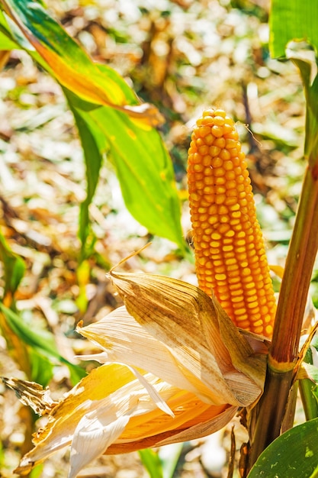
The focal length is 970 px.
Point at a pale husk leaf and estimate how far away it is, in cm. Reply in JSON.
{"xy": [195, 335], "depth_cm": 64.8}
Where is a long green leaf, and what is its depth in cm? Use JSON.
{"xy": [135, 166], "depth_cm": 89.6}
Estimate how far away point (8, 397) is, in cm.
119.9
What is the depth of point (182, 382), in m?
0.655
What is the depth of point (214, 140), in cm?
63.3
